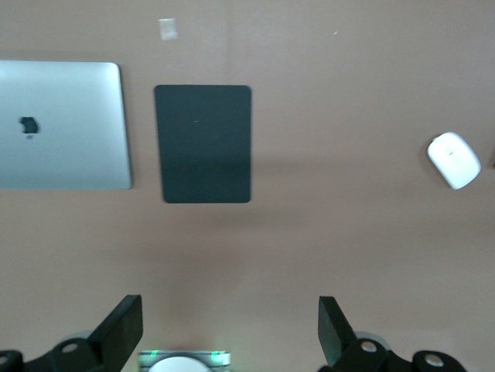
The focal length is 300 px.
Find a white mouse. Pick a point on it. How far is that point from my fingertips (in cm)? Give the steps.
Where the fingertips would meet: pixel (231, 302), depth ≈ 16.4 cm
White mouse: pixel (451, 154), depth ≈ 53.0 cm
Forward = object depth - fingertip depth = 53.0 - 16.4 = 36.6 cm
Right of the fingertips ≈ 37.0 cm
Down from the fingertips ≈ -12.4 cm
Total distance = √(forward² + right² + down²) = √(36.6² + 37.0² + (-12.4)²) = 53.5 cm
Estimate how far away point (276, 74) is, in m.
0.50
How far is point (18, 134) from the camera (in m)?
0.50
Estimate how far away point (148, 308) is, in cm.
62.2
